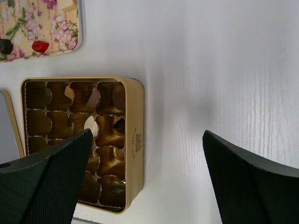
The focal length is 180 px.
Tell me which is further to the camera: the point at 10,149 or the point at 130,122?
the point at 10,149

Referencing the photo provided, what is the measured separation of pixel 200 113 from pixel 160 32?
12.4cm

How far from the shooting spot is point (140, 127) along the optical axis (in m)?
0.260

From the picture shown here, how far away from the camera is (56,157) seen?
93 millimetres

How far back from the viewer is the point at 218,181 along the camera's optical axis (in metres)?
0.116

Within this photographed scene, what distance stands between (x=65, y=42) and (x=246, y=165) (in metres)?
0.320

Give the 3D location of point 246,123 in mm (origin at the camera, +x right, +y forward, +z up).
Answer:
(120, 227, -15)

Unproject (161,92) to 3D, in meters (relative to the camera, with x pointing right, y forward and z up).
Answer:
(0.016, 0.260, 0.028)

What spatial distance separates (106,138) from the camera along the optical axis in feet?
0.842

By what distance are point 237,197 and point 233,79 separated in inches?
6.69

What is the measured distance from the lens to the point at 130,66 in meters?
0.271

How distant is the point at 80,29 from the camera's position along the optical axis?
0.936ft

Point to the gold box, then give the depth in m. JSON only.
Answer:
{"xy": [135, 140], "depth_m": 0.244}

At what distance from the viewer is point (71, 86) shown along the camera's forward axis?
0.248m

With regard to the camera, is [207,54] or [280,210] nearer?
[280,210]

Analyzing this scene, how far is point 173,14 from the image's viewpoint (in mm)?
242

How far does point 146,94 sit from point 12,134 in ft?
1.004

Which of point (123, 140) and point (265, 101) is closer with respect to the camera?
point (265, 101)
